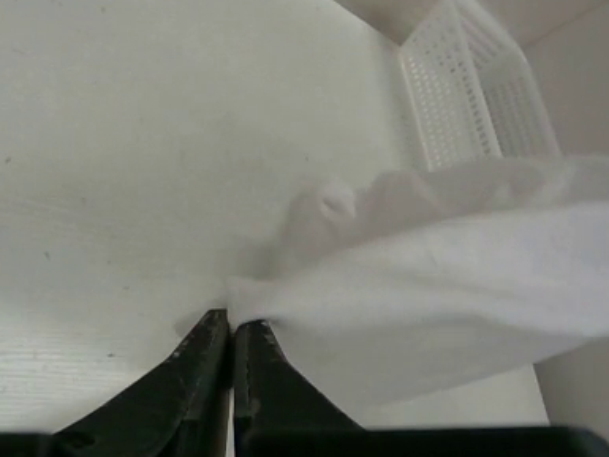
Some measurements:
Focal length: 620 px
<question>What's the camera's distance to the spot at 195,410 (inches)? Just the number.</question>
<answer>3.3</answer>
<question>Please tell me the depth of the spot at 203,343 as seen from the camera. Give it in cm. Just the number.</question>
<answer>11.5</answer>
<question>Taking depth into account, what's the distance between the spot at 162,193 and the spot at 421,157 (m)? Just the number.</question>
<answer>0.446</answer>
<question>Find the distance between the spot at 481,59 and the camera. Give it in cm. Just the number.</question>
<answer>98.0</answer>
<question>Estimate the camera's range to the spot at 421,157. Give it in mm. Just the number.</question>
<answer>816</answer>
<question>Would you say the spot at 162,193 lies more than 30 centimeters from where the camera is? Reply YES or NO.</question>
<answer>YES.</answer>
